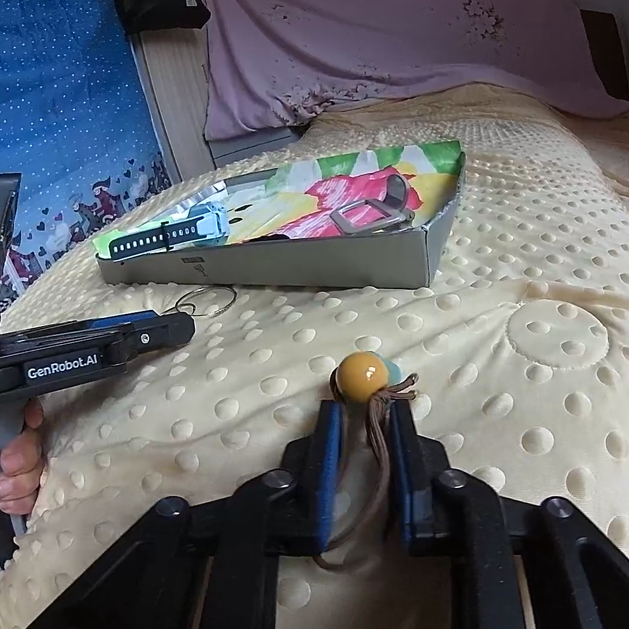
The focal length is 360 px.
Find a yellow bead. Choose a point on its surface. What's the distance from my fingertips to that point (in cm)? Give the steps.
Where the fingertips would meet: at (361, 417), depth: about 12.9 cm
Yellow bead: at (362, 378), depth: about 11.8 cm
Forward = object depth - fingertip depth = 11.8 - 12.9 = -1.1 cm
Right of the fingertips: about 0.0 cm
Down from the fingertips: about -1.7 cm
Distance = sqrt(forward^2 + right^2 + down^2) = sqrt((-1.1)^2 + 0.0^2 + (-1.7)^2) = 2.0 cm
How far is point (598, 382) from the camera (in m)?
0.113
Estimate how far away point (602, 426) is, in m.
0.097
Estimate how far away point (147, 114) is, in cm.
99.1
